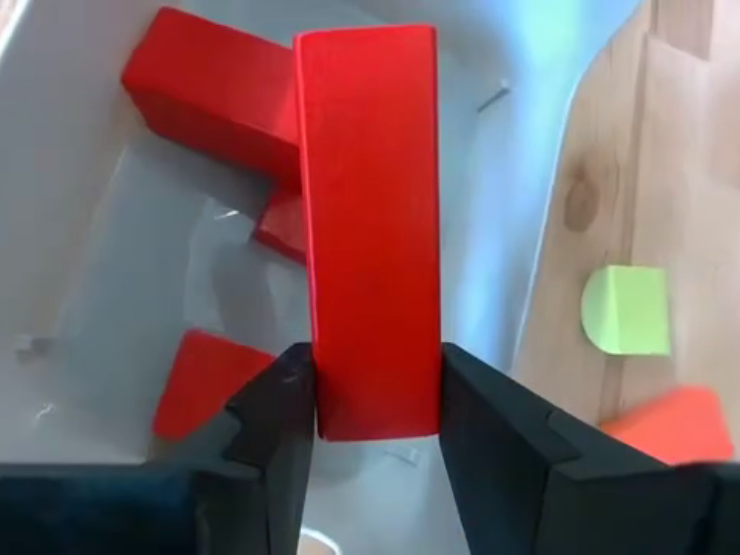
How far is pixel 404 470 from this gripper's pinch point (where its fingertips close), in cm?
9.5

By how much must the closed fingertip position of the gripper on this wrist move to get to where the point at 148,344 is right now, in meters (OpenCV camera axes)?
(-0.077, 0.003, 0.054)

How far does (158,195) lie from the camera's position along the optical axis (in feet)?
0.56

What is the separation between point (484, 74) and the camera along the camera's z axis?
21.5cm

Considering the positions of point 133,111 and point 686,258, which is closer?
point 133,111

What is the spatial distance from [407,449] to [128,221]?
0.13m

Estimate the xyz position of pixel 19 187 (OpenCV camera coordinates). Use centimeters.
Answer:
(-8.2, -2.1, 11.0)

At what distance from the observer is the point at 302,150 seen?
0.09 m

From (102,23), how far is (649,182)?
0.24 metres

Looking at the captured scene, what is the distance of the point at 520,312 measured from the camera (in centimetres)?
14.9

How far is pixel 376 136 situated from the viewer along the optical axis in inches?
3.52

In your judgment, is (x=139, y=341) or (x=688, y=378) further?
(x=688, y=378)

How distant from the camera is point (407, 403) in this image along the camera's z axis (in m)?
0.10

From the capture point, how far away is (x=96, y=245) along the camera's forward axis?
6.41 inches

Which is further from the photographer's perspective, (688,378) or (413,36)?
(688,378)

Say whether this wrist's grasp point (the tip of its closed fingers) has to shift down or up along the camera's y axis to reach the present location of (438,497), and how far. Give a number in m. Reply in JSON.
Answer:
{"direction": "down", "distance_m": 0.064}

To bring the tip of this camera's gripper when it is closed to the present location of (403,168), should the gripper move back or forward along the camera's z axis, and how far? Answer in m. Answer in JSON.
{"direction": "back", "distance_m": 0.019}

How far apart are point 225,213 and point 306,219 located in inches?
3.82

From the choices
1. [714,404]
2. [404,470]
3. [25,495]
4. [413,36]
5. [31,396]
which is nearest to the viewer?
[25,495]

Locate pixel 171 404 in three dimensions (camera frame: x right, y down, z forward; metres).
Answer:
(-0.056, 0.036, 0.136)

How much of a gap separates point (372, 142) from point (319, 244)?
2.0 centimetres

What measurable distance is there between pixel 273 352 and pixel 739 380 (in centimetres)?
22.6

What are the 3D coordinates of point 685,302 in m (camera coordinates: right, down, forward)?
(0.149, 0.012, 0.246)

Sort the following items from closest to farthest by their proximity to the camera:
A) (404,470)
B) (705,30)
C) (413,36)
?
(413,36), (404,470), (705,30)

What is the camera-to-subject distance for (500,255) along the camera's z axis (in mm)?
173

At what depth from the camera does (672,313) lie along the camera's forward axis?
0.24m
